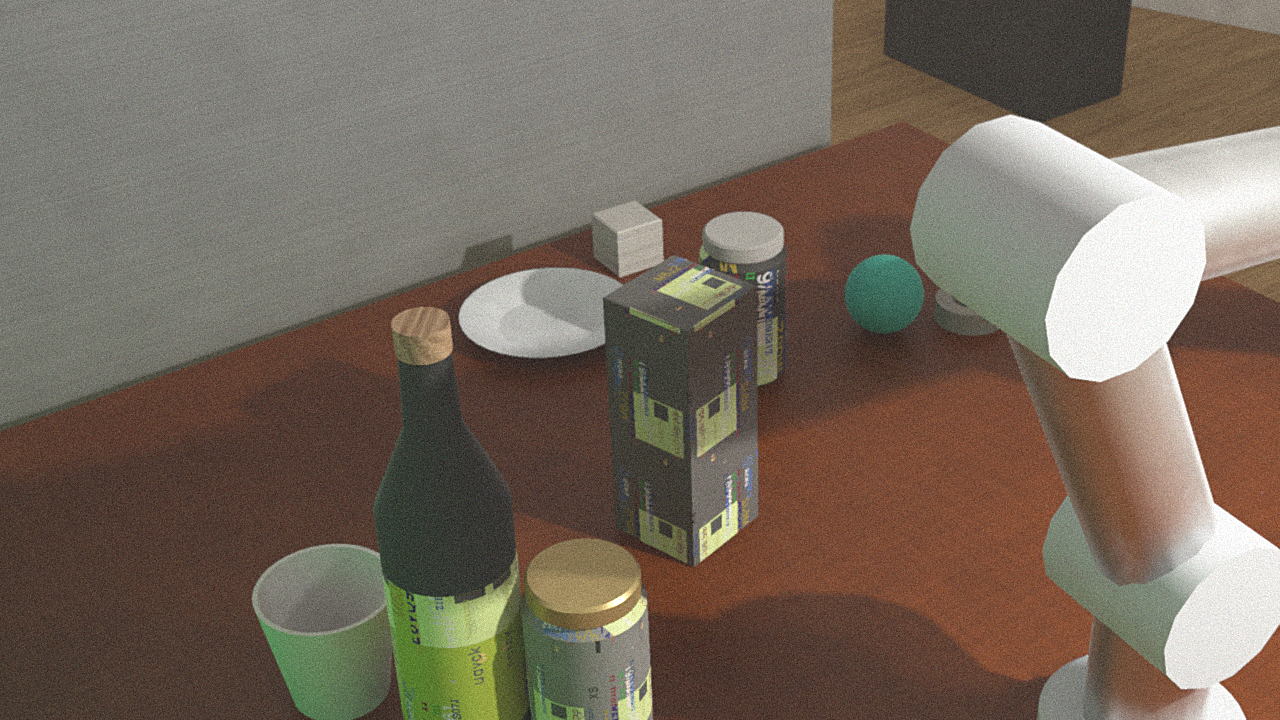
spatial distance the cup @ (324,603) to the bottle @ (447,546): 22 centimeters
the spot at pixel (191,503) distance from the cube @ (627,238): 46 centimeters
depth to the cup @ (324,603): 111 centimeters
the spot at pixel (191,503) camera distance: 128 centimeters
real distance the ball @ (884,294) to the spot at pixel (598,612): 54 centimeters
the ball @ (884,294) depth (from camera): 141 centimeters
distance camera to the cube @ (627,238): 153 centimeters
